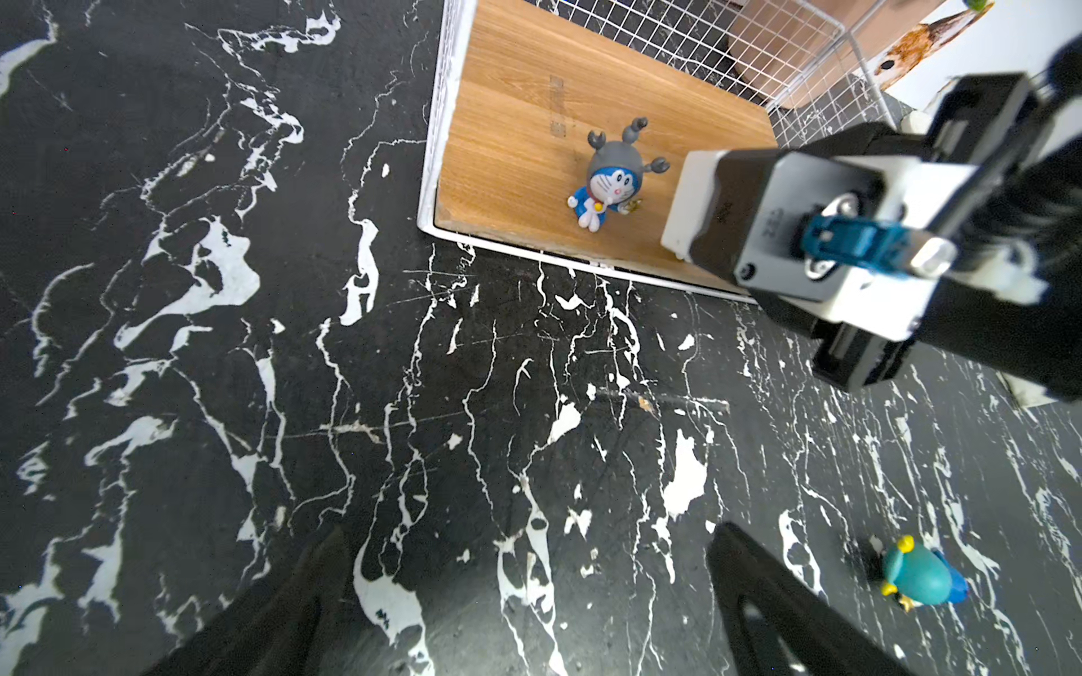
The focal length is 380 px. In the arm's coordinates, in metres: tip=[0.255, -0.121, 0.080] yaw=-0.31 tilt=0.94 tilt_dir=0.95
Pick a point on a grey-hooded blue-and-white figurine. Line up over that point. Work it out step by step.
Grey-hooded blue-and-white figurine: at (617, 167)
Going straight down, the gripper lands at: (463, 529)
Gap right in the picture ~ 0.054 m
Gap up in the picture ~ 0.150 m
Picture right, in the arm's axes = (cos(yaw), sin(yaw)) = (cos(-0.31), sin(-0.31)) = (0.952, -0.305)
Picture up, in the arm's axes = (-sin(yaw), cos(yaw)) = (0.305, 0.952)
Move = gap right * picture right + gap up * picture up = 0.054 * (0.952, -0.305) + 0.150 * (0.305, 0.952) = (0.097, 0.126) m
New position = tip + move = (0.255, -0.121) + (0.097, 0.126) = (0.352, 0.005) m
Distance to move = sqrt(0.097**2 + 0.126**2) = 0.159 m
Lined up before the move (within 0.02 m)? 0.159 >= 0.02, so no
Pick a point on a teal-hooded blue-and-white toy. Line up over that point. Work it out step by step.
Teal-hooded blue-and-white toy: at (922, 578)
Going straight down, the gripper lands at: (463, 529)
Gap right in the picture ~ 0.255 m
Gap up in the picture ~ -0.030 m
Picture right, in the arm's axes = (cos(yaw), sin(yaw)) = (cos(-0.31), sin(-0.31)) = (0.952, -0.305)
Picture up, in the arm's axes = (-sin(yaw), cos(yaw)) = (0.305, 0.952)
Move = gap right * picture right + gap up * picture up = 0.255 * (0.952, -0.305) + (-0.030) * (0.305, 0.952) = (0.234, -0.106) m
New position = tip + move = (0.255, -0.121) + (0.234, -0.106) = (0.489, -0.227) m
Distance to move = sqrt(0.234**2 + (-0.106)**2) = 0.257 m
Lined up before the move (within 0.02 m)? 0.257 >= 0.02, so no
